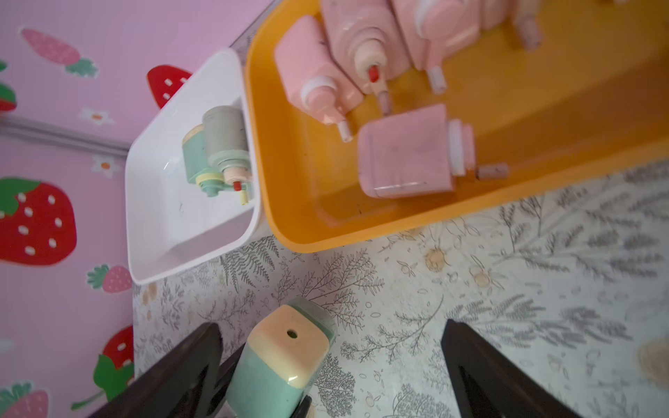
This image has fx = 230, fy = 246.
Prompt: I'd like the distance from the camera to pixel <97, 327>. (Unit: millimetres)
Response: That's 538mm.

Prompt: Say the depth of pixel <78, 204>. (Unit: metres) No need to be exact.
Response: Somewhere near 0.57m.

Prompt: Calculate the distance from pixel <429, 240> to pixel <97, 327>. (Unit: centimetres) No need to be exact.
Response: About 74cm, straight-line.

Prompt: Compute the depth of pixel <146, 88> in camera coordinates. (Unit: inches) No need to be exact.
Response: That's 20in.

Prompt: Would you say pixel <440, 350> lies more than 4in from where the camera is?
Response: Yep.

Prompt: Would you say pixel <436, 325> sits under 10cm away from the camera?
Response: Nope.

